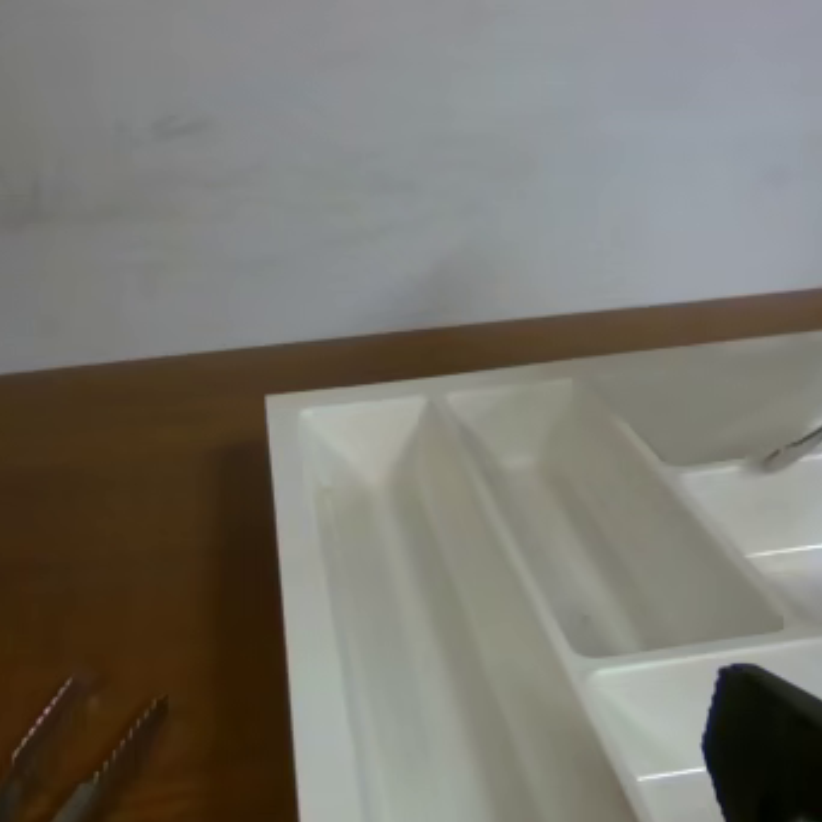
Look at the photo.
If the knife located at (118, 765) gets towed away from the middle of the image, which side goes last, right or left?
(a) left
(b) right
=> b
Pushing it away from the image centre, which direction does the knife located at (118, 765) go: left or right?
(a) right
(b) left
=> b
